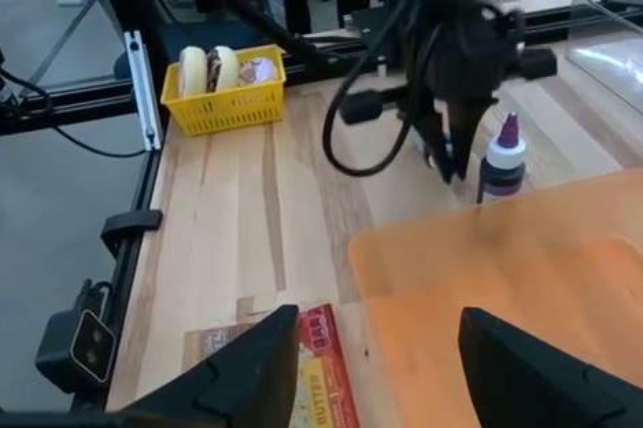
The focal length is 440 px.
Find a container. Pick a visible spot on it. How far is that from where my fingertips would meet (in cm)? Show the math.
Where the fingertips would meet: at (381, 325), depth: about 10.9 cm
Container: at (233, 109), depth: about 55.8 cm
Forward = object depth - fingertip depth = 55.8 - 10.9 = 44.9 cm
Right of the fingertips: about -14.3 cm
Down from the fingertips: about -19.6 cm
Straight-line distance = sqrt(forward^2 + right^2 + down^2) = sqrt(44.9^2 + (-14.3)^2 + (-19.6)^2) = 51.0 cm
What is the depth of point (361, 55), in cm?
65.4
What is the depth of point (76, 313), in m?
0.32
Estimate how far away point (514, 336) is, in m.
0.09
